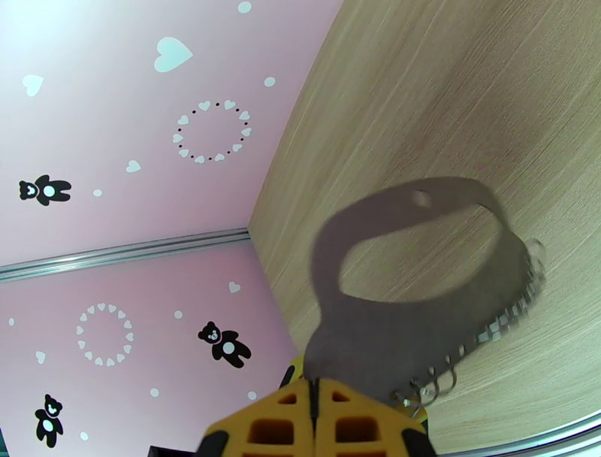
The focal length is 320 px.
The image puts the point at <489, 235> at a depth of 31.4 cm.
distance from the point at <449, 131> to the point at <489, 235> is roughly 13.0 cm
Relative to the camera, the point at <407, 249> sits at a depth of 42.3 cm.
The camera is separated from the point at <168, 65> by 43.7 cm.
